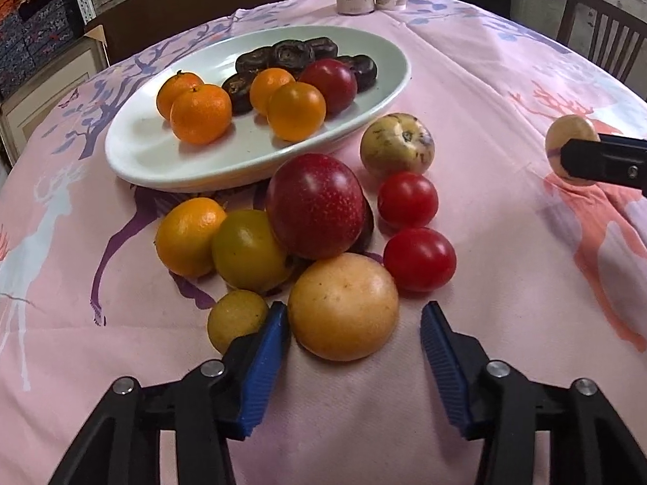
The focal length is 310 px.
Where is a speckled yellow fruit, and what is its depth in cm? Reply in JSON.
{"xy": [343, 304], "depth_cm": 10.5}
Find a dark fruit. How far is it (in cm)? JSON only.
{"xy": [238, 84], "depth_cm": 21.7}
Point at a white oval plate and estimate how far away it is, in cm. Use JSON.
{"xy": [143, 150], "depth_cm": 20.3}
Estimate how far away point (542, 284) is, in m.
0.130
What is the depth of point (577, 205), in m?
0.157
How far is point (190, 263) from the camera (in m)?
0.129
